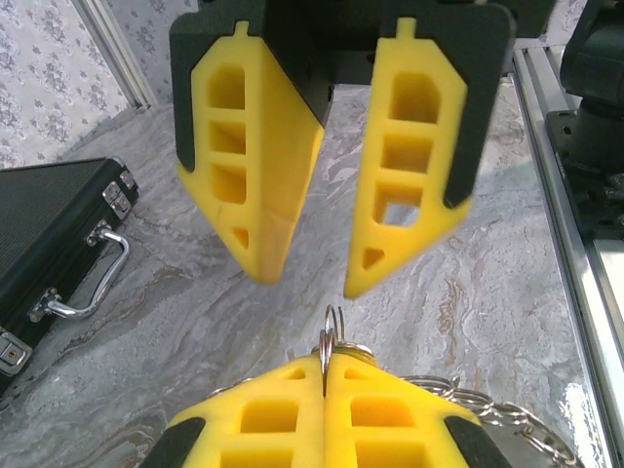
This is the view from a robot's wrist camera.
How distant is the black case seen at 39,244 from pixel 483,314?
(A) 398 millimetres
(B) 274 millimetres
A
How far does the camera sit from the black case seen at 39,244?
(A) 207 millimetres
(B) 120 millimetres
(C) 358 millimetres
C
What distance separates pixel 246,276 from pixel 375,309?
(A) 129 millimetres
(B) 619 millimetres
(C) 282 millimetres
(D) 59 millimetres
A
